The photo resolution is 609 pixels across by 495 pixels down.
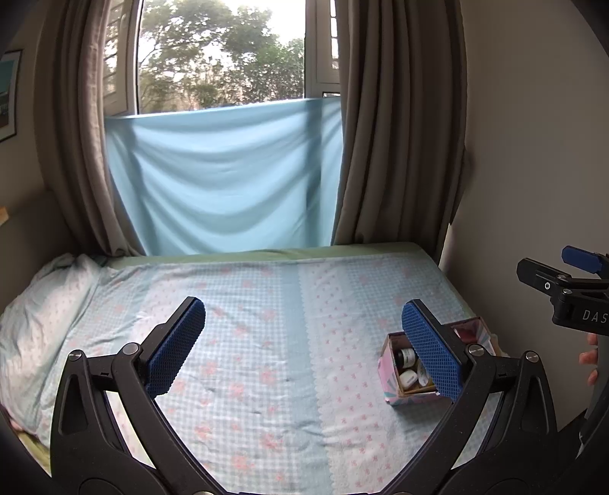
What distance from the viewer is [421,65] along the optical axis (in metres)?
0.631

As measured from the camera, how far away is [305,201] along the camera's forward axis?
111.9cm

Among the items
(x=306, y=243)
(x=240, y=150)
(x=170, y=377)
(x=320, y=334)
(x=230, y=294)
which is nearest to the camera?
(x=170, y=377)

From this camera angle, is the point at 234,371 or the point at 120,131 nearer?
the point at 234,371

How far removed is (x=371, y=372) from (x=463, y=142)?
0.927 metres

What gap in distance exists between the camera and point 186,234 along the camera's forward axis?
3.651 feet

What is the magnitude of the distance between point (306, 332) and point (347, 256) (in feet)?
1.413

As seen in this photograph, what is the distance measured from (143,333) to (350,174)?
98.6 cm

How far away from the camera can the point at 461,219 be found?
35.96 inches

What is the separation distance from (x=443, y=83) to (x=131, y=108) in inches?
54.97

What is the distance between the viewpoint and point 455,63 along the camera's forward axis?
57.1 cm

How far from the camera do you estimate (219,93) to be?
87.3cm

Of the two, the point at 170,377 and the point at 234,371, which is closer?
the point at 170,377

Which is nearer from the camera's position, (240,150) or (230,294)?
(230,294)

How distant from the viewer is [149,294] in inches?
30.51

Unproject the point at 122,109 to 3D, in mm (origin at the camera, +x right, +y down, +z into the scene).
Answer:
(-904, -622, 772)

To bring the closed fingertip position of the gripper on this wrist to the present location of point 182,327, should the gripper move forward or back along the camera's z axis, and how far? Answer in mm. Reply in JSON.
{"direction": "back", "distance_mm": 45}

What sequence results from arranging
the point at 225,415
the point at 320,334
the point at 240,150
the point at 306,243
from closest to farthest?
the point at 225,415, the point at 320,334, the point at 240,150, the point at 306,243

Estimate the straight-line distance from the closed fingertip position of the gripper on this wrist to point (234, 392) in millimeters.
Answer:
556

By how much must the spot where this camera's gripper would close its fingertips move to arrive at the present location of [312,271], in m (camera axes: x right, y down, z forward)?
(0.034, 0.110, 0.798)

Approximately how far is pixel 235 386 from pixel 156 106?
1209mm

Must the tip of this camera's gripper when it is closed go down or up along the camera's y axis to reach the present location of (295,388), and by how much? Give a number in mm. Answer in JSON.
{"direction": "down", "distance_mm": 366}

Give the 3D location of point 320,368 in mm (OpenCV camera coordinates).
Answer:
(46, 369, 573)

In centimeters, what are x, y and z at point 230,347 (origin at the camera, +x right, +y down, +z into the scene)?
(-21.9, 33.7, 61.8)

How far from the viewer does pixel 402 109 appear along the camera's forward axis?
741 mm

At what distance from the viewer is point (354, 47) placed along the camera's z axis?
634 millimetres

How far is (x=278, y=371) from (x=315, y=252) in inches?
22.21
